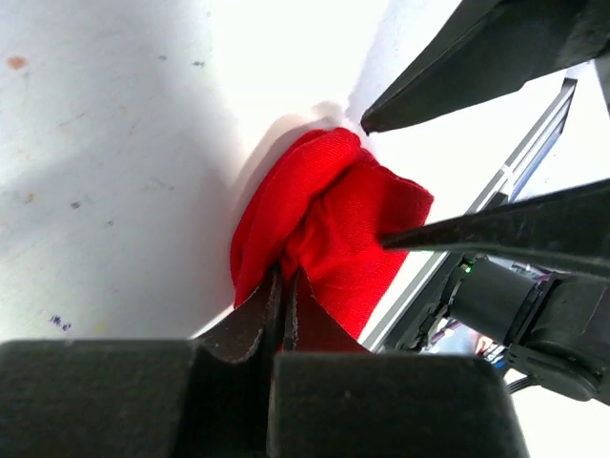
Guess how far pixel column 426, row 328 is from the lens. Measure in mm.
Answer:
Close to 333mm.
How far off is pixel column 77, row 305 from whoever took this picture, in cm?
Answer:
Roughly 9.9cm from the viewpoint.
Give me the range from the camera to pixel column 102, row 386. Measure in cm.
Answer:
Estimated at 3.1cm.
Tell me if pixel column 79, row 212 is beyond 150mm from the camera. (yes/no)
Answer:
No
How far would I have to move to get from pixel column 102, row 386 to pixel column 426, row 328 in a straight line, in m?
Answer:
Around 0.335m, point to point.
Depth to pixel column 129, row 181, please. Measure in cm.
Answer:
9.6cm or so.
